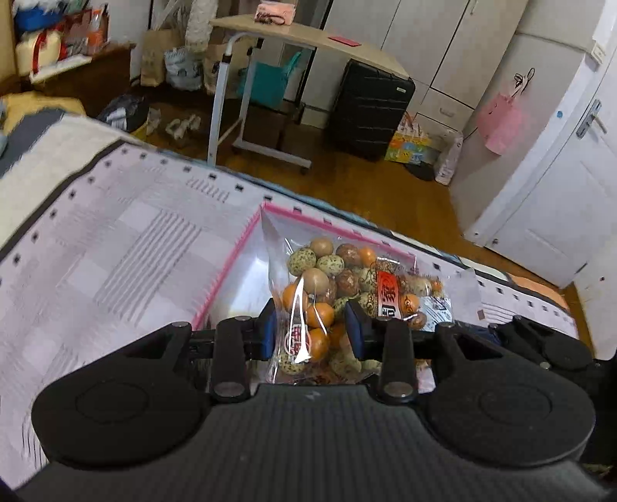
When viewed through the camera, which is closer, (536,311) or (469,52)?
(536,311)

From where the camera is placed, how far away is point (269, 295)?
1.215ft

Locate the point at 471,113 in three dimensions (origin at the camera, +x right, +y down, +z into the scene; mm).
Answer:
(984, -771, 1467)

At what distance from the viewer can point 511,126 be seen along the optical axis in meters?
1.055

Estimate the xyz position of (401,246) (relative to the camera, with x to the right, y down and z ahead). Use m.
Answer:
(0.161, 0.014, 0.505)

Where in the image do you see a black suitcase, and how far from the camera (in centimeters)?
(370,108), 133.3 centimeters

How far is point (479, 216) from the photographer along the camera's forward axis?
4.185 feet

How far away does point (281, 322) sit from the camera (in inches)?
5.89

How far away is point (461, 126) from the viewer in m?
1.540

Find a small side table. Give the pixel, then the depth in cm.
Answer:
(310, 34), 71.2 cm

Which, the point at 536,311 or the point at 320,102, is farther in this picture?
the point at 320,102

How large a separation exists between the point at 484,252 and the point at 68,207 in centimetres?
166.3

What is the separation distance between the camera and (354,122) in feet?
4.614

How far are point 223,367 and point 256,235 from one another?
27.3 cm

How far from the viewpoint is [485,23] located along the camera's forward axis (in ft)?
3.381

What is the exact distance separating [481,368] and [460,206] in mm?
1639

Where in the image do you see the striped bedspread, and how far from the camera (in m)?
(115,263), 0.320 m

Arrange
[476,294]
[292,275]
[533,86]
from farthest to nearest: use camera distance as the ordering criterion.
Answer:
[533,86], [476,294], [292,275]

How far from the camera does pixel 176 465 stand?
35 mm

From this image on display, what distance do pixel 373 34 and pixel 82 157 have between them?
1.425 metres
